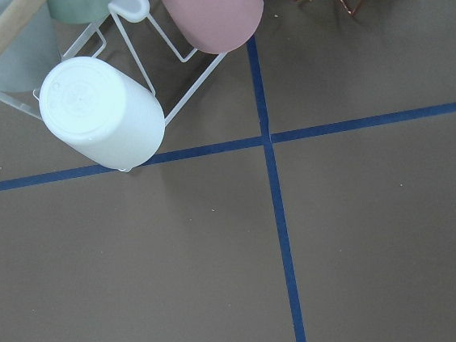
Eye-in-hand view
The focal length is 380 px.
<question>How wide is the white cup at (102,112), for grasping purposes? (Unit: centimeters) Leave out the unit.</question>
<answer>6.1</answer>
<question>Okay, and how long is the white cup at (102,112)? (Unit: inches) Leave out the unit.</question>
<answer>4.0</answer>
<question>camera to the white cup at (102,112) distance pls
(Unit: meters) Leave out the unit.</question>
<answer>0.238</answer>
